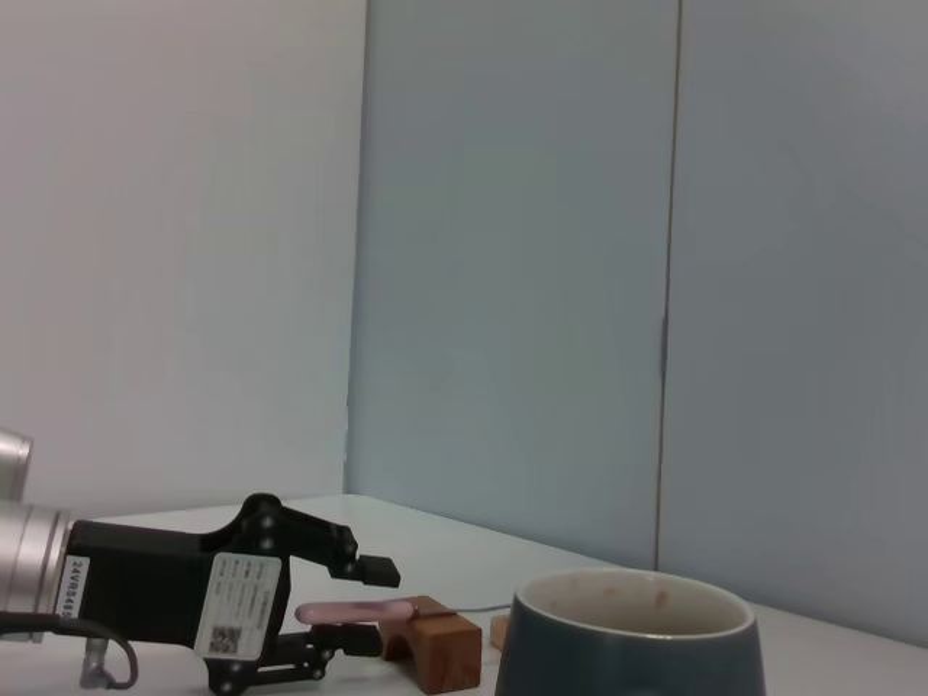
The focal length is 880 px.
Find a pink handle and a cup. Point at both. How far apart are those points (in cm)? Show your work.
Pink handle: at (324, 612), depth ≈ 40.8 cm
Cup: at (598, 631), depth ≈ 25.3 cm
Difference across the image ≈ 11.2 cm
Depth difference = 40.8 - 25.3 = 15.5 cm
Distance = sqrt(difference across the image^2 + depth difference^2) = sqrt(11.2^2 + 15.5^2) = 19.1 cm
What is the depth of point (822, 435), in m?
0.58
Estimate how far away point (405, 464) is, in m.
0.88
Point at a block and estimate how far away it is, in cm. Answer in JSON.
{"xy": [442, 645], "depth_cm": 41.6}
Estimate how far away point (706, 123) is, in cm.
65.4
